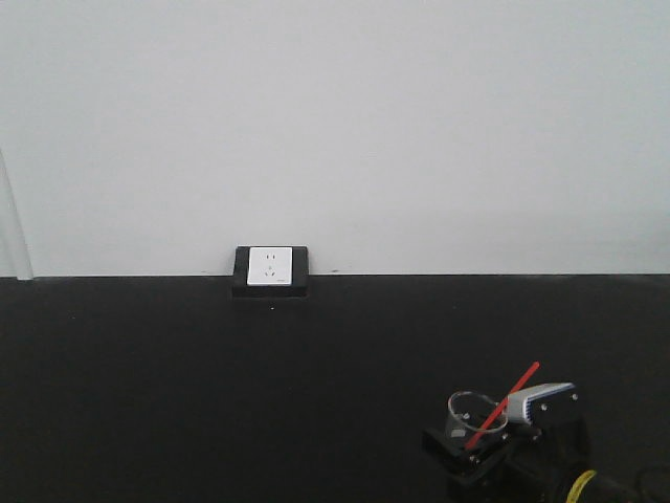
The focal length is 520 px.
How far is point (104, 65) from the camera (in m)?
0.92
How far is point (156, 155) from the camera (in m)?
0.99
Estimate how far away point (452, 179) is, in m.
1.01
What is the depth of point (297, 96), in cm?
94.3
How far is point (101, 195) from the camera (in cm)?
101.9
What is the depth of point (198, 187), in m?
1.01
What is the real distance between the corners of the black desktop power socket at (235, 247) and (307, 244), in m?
0.15
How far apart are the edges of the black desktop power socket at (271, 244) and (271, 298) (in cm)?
11.3
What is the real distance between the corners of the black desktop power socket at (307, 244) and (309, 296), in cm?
11.7
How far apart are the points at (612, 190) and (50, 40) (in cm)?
108.3
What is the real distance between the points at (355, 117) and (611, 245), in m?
0.61
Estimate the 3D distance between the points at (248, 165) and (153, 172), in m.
0.19
